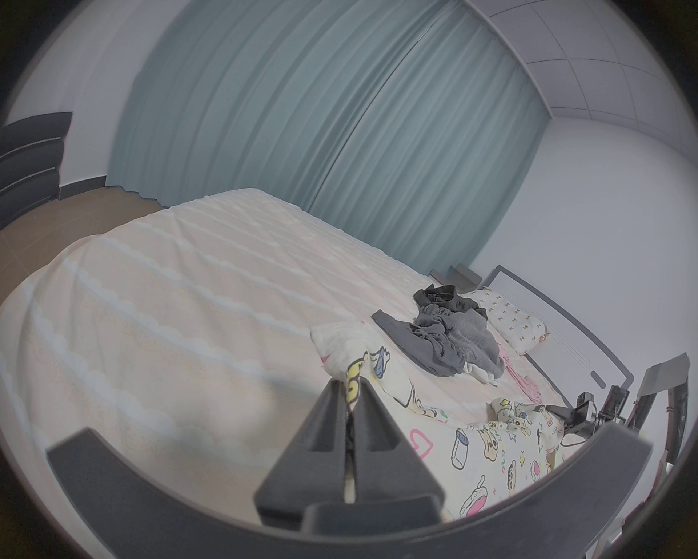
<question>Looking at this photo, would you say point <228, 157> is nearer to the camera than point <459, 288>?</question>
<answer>Yep.</answer>
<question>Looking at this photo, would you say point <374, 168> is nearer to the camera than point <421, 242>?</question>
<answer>Yep.</answer>
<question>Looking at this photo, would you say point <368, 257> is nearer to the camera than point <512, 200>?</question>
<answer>Yep.</answer>
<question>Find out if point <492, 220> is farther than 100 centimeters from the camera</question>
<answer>Yep.</answer>
